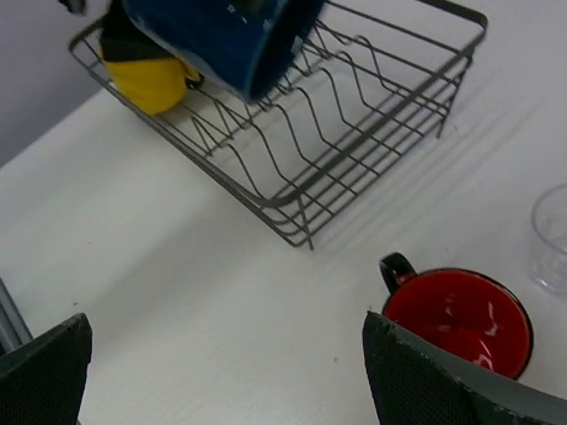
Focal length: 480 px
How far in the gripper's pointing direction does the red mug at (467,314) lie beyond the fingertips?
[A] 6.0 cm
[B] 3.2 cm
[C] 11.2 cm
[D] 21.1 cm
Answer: C
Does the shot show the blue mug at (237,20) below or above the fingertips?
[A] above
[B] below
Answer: A
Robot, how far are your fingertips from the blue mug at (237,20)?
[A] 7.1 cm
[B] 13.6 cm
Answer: B
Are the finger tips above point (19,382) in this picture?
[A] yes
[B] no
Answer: A
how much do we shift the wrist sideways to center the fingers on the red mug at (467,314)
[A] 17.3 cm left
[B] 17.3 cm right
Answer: B
